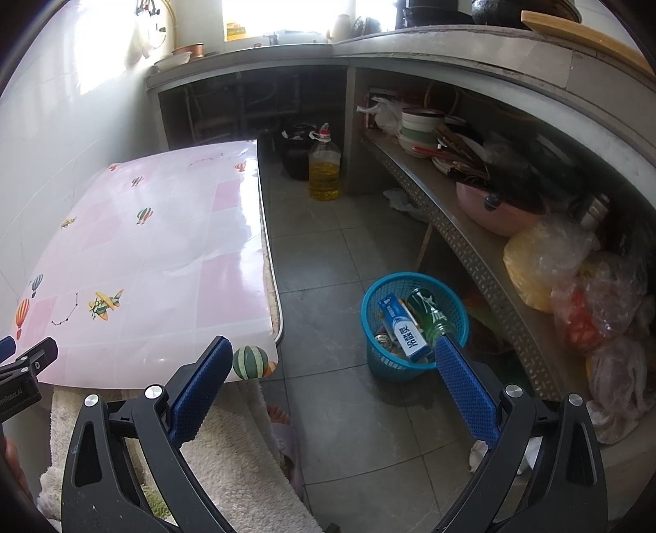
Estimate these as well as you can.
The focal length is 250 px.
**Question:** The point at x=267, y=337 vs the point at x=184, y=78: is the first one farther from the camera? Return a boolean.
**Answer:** False

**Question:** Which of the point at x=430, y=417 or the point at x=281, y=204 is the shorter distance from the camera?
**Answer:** The point at x=430, y=417.

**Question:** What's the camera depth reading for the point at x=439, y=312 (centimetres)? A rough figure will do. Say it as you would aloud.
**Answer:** Fifty centimetres.

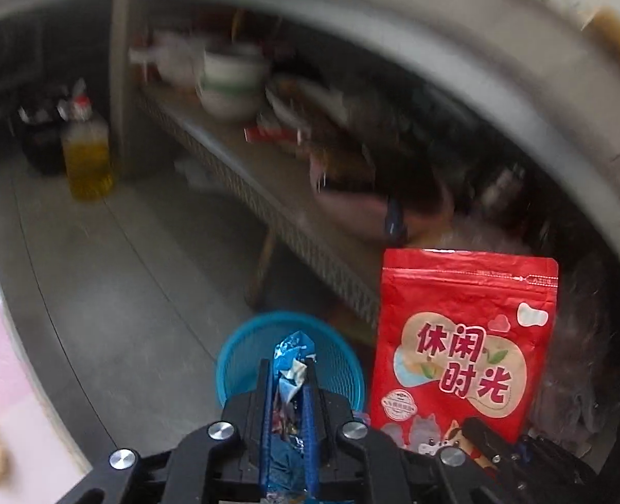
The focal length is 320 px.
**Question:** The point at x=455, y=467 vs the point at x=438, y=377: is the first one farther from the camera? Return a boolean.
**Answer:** False

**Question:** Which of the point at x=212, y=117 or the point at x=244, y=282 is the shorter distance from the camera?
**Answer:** The point at x=212, y=117.

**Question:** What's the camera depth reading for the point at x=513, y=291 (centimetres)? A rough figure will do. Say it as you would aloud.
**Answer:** Seventeen centimetres.

